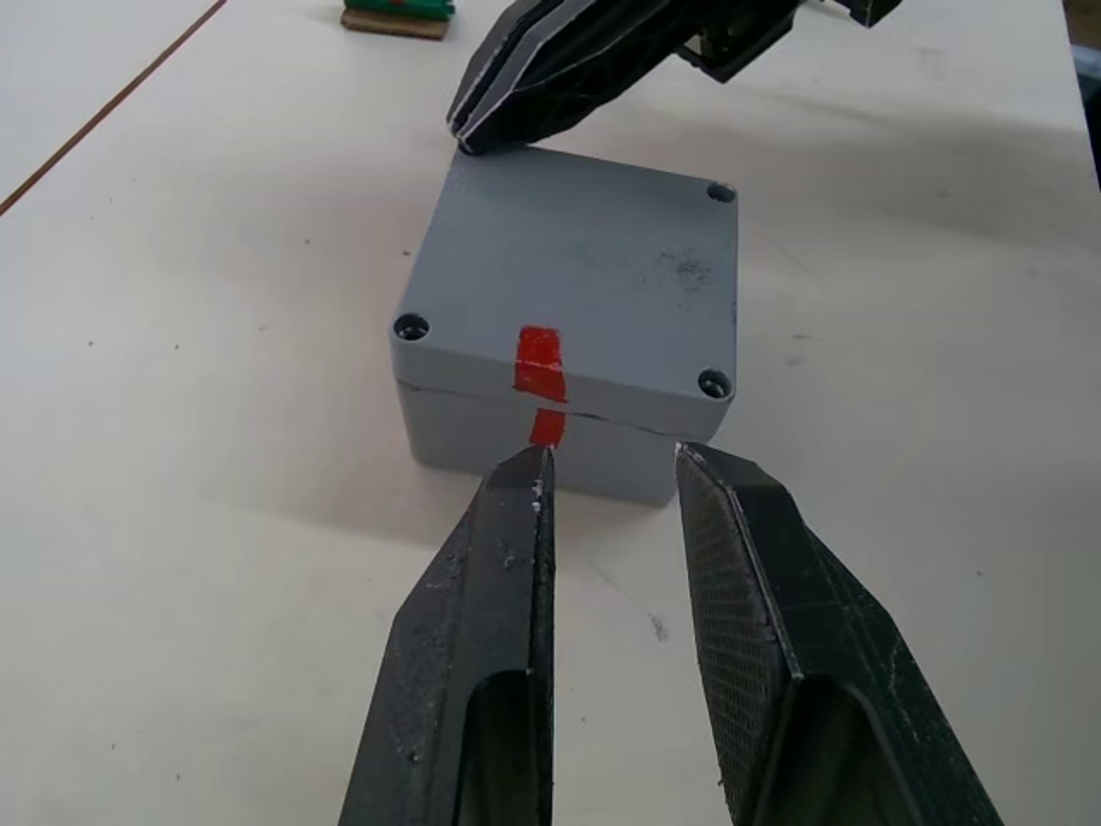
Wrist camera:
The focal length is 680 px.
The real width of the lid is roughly 75 millimetres.
